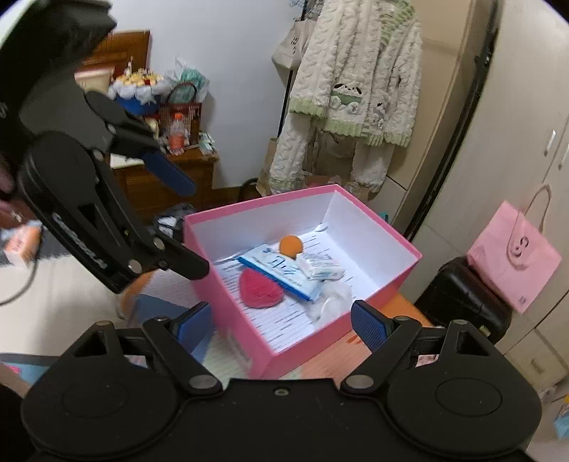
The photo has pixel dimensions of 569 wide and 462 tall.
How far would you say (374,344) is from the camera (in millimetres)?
107

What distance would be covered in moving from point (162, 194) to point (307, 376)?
997 millimetres

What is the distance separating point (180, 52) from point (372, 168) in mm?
1090

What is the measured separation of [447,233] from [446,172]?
24.9 cm

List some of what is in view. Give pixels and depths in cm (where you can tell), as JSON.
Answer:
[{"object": "orange ball", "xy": [291, 245], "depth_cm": 43.2}, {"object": "open pink box", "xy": [228, 284]}, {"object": "blue-white tissue pack", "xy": [281, 270], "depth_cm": 38.9}, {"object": "cluttered wooden nightstand", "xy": [200, 172], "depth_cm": 106.8}, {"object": "small white pack", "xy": [322, 267], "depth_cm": 39.9}]

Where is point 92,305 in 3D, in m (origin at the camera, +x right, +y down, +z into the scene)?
(-0.450, 0.142, 0.509)

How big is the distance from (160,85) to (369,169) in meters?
1.018

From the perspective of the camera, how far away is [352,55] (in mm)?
712

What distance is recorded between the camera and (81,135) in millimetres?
113

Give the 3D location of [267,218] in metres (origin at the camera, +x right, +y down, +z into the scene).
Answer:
(-0.021, -0.044, 0.414)

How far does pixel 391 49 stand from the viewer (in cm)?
72.9

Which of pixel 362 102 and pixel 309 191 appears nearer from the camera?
pixel 309 191

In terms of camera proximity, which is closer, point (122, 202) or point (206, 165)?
point (122, 202)

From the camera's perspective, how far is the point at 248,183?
1642 mm

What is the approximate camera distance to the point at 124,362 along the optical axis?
58mm

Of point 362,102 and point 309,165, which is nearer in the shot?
point 362,102

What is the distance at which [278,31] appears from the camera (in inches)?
41.43

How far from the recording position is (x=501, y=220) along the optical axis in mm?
671
